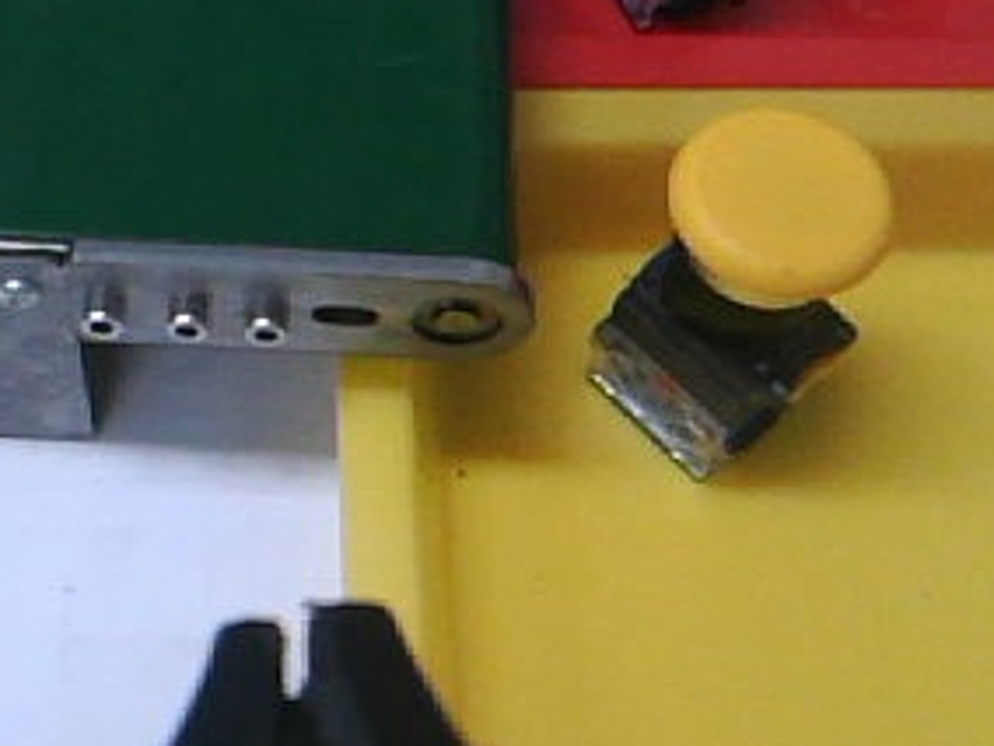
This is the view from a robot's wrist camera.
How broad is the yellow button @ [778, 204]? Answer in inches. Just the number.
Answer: 1.5
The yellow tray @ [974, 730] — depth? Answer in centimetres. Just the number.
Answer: 32.4
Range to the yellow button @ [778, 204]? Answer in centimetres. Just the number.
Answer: 29.4
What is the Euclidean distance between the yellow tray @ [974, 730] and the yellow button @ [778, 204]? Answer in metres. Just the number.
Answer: 0.111
